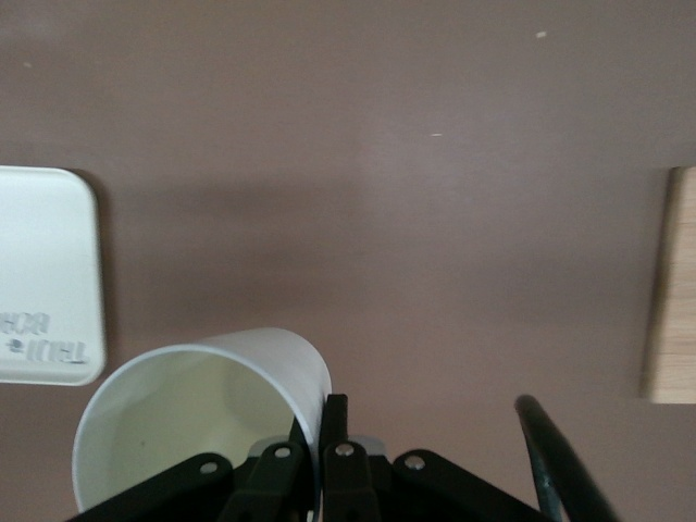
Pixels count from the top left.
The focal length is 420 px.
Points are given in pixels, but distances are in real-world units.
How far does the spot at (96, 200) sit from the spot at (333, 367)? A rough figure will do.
28 centimetres
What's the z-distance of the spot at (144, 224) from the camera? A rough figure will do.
41 centimetres
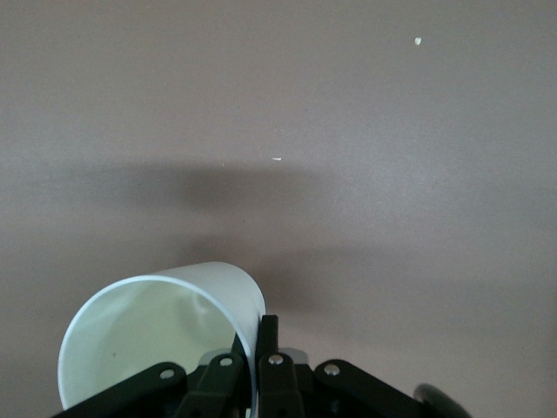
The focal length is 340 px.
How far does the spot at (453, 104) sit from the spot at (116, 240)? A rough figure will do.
26 centimetres
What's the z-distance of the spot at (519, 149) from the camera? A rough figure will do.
23 centimetres
